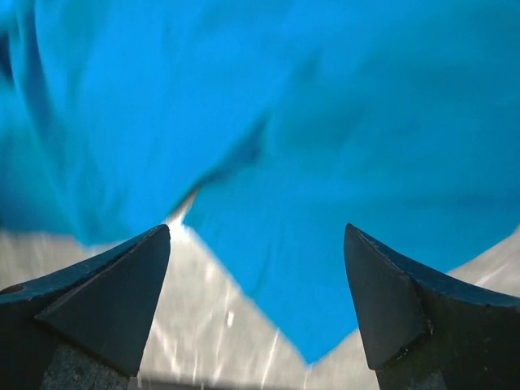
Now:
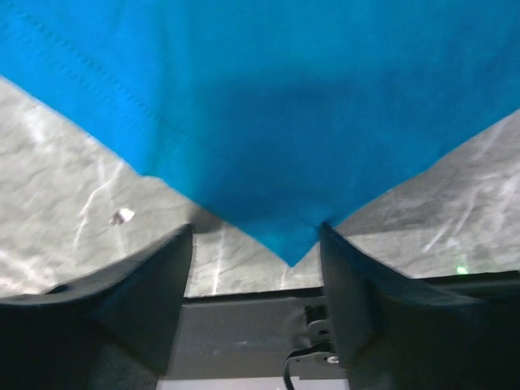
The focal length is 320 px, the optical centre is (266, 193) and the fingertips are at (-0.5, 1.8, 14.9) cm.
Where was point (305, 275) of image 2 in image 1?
[319, 381]
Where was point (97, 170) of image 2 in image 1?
[226, 294]
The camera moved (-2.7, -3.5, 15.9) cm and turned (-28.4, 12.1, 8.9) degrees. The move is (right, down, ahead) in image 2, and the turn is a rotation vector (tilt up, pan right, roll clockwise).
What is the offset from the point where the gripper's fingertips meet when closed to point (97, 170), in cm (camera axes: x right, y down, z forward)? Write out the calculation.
In image 1: (226, 294)
Lens distortion: small
With the camera's turn undone = (226, 294) rotated by (28.4, -12.1, -8.9) degrees = (160, 143)
Parallax in x = 160 - 97 = 63 px
Pixels from centre = 160 - 266 = -106 px
Depth = (focal length * move right - pixels from centre * move ahead) / parallax = (320 * (-2.7) - (-106) * 15.9) / 63 = (-864 - (-1685.4)) / 63 = 821.4 / 63 = 13.0 cm
Right of the camera = (x - centre x) * depth / focal length = (97 - 266) * 13.0 / 320 = -6.9 cm
Down from the camera = (y - centre y) * depth / focal length = (170 - 193) * 13.0 / 320 = -0.9 cm
From the fingertips = (right, down, depth) - fingertips = (-6.9, -0.9, 13.0) - (-0.5, 1.8, 14.9) = (-6.4, -2.7, -1.9) cm
Is that point where the fingertips would close? no
